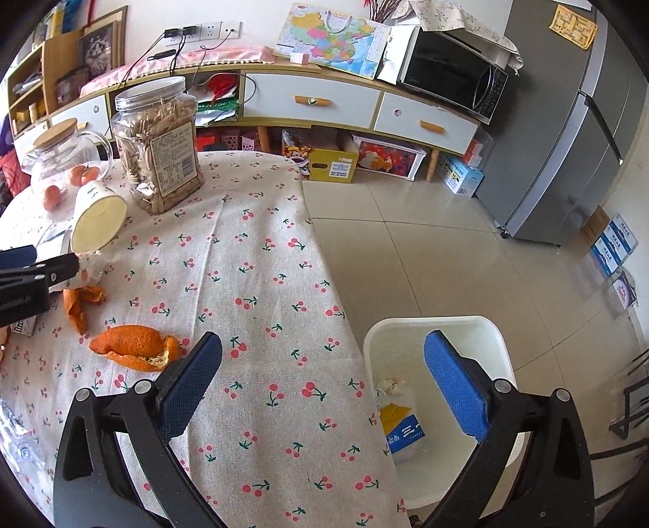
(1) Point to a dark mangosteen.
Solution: I can't tell, because I don't see any dark mangosteen.
(2) Give the pixel coordinates of any peel.
Solution: (134, 349)
(3) Find a blue box. Give the pixel, then the depth in millimeters.
Solution: (405, 437), 378 mm
(4) Give a pixel on a white bin, and its distance along the optical axis in millimeters.
Solution: (499, 345), 285 mm
(5) depth from camera for the spot at (360, 114)
Answer in millimeters.
Solution: 797 mm
